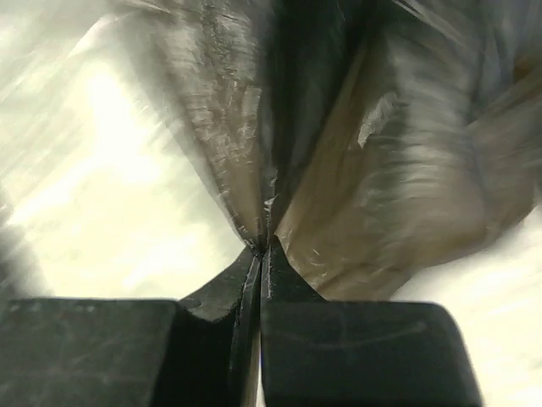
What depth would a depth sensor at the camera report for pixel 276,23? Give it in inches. approximately 9.4 inches
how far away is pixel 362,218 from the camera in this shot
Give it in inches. approximately 10.4 inches
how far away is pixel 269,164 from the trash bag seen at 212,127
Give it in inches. approximately 2.0 inches
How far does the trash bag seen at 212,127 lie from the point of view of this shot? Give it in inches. approximately 9.8 inches
